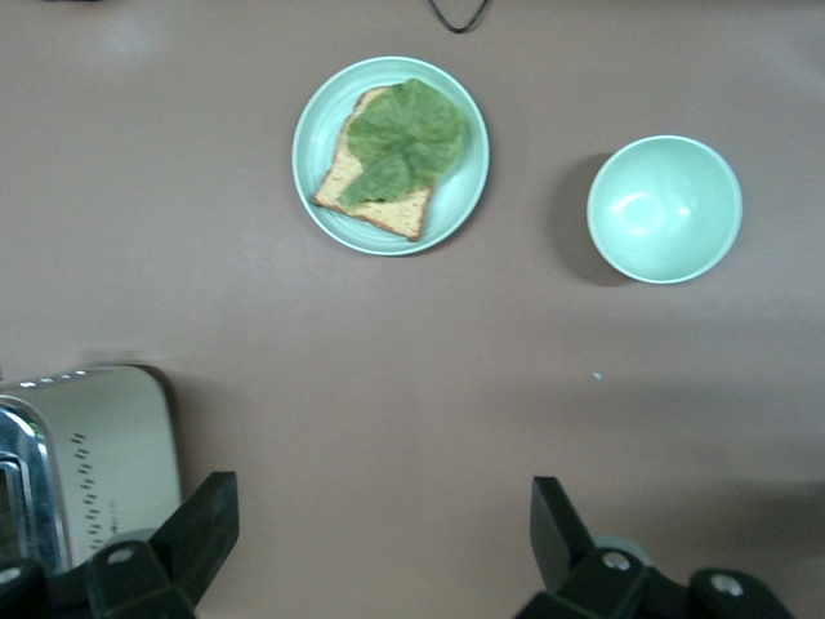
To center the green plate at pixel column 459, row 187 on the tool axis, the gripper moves 5 cm to the right and 16 cm up.
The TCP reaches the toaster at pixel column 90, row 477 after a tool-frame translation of 27 cm to the left, 10 cm down and 26 cm forward.
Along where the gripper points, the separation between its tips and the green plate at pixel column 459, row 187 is 36 cm.
